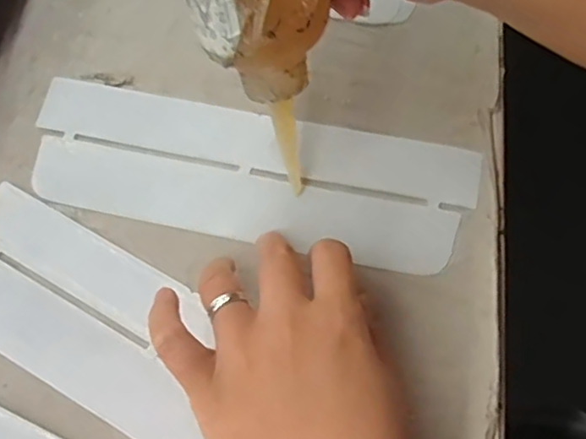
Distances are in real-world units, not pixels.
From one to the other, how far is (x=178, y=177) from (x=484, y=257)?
0.155 metres

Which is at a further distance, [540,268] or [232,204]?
[540,268]

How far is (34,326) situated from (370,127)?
19.2 centimetres

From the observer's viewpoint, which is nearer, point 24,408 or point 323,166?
point 24,408

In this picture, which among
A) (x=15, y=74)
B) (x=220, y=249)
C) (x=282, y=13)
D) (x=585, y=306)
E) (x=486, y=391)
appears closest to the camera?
(x=282, y=13)

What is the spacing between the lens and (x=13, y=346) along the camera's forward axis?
11.37 inches

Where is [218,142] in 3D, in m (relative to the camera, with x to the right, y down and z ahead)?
(-0.038, -0.040, 0.321)

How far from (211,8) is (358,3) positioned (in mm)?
76

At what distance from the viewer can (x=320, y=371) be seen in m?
0.216

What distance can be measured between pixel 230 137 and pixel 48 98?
10.2cm

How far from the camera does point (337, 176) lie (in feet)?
1.030

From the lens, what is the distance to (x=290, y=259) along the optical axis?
0.251 m

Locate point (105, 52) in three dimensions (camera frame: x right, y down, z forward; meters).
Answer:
(-0.104, -0.092, 0.344)

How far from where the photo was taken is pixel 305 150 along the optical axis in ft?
1.047

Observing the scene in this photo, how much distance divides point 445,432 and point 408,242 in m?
0.089

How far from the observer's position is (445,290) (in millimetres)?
295

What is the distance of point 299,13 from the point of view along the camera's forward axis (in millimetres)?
244

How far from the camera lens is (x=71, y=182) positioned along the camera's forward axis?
1.040 feet

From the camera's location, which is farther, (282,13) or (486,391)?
(486,391)

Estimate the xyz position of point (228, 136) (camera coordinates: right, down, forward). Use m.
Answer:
(-0.033, -0.043, 0.321)

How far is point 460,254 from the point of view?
0.300m

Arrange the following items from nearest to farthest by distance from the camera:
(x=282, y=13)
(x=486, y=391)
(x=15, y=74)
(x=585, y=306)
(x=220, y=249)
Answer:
1. (x=282, y=13)
2. (x=486, y=391)
3. (x=220, y=249)
4. (x=15, y=74)
5. (x=585, y=306)

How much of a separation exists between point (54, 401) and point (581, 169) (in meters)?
1.059
